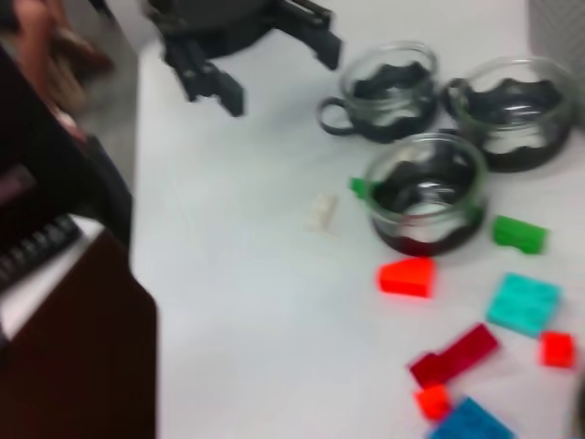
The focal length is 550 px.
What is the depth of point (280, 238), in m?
0.418
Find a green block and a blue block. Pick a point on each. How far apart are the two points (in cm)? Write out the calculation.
Green block: at (510, 232), depth ≈ 35.3 cm
Blue block: at (525, 304), depth ≈ 32.1 cm
Difference across the image ≈ 4.1 cm
Depth difference = 35.3 − 32.1 = 3.2 cm
Distance = √(difference across the image² + depth difference²) = √(4.1² + 3.2²) = 5.2 cm
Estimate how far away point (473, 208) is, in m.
0.346
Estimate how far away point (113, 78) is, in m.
2.587
